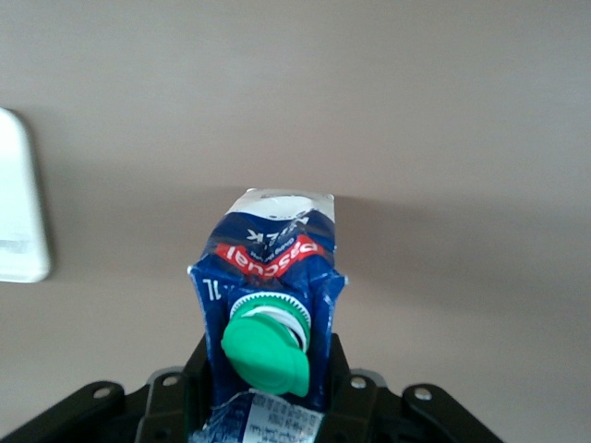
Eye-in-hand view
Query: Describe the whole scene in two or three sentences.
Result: A blue and white carton with a red label and a green cap sits between the black jaws of a gripper at the bottom of the view. Behind it is a plain, light beige-grey surface with soft shadows. Part of a white object with rounded corners shows at the left edge.
Query: How far off is the green cap seen at x=265, y=351 from whoever took this picture?
Result: ~0.119 m
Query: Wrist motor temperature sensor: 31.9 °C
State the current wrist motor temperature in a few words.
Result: 31.9 °C
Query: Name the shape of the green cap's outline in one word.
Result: Round
Query: How far is the surface at x=528, y=77 from where the picture was taken?
Result: ~0.344 m
Query: Where along the depth axis is the surface at x=548, y=341, counting from the camera?
Result: ~0.414 m
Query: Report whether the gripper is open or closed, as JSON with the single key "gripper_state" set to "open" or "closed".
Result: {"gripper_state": "open"}
